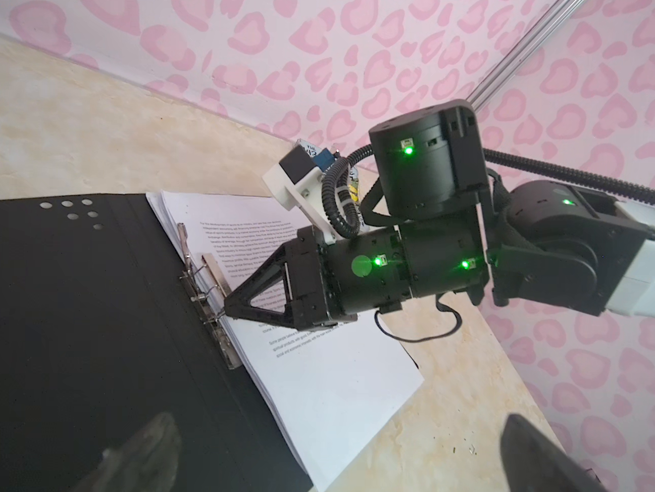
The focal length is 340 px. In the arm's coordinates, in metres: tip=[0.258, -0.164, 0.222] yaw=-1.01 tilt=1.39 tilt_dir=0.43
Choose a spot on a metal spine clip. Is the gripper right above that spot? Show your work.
Metal spine clip: at (212, 316)
Spot straight below the gripper: below the picture
Error right in the picture ≈ 0.002 m
Error up in the picture ≈ 0.163 m
Picture right, in the arm's axes = (cos(yaw), sin(yaw)) = (cos(-1.01), sin(-1.01)) = (0.532, -0.847)
Picture up, in the arm's axes = (-sin(yaw), cos(yaw)) = (0.847, 0.532)
Move = error right * picture right + error up * picture up = 0.002 * (0.532, -0.847) + 0.163 * (0.847, 0.532) = (0.139, 0.085) m
Goal = tip + move = (0.258, -0.164) + (0.139, 0.085) = (0.397, -0.079) m
Distance to move = sqrt(0.139^2 + 0.085^2) = 0.163 m
Lined up (within 0.02 m)? 0.163 >= 0.02, so no
